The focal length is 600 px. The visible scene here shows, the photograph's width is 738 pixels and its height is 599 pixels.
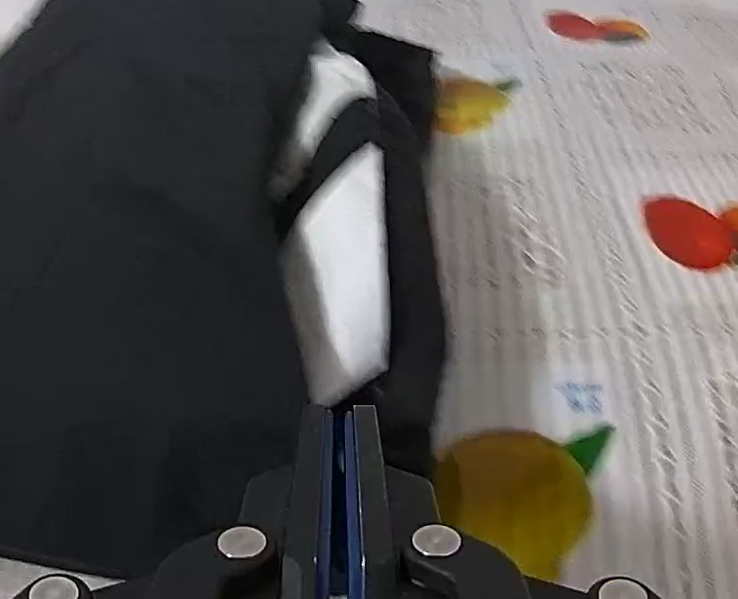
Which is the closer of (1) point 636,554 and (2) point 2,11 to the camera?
(1) point 636,554

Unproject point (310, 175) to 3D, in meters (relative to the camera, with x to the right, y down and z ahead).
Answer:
(-0.018, -0.039, 0.188)

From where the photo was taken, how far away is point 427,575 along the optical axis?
0.073 metres

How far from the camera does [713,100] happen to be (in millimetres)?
331

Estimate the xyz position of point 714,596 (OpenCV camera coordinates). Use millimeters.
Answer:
(104, 89, 143)

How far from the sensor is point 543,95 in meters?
0.339

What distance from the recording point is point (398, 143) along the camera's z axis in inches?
7.94

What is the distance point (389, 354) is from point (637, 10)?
45.2cm

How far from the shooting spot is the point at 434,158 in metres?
0.297

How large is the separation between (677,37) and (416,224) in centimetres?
36.5

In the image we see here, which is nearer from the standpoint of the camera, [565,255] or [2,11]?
[565,255]

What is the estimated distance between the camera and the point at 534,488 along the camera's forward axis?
177 millimetres

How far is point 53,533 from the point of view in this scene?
135 mm

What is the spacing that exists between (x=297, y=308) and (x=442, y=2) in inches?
15.59

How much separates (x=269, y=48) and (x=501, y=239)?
127mm

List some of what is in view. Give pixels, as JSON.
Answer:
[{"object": "garment", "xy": [71, 270]}]

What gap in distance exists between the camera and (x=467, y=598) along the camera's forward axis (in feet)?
0.217

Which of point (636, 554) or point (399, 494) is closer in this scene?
point (399, 494)
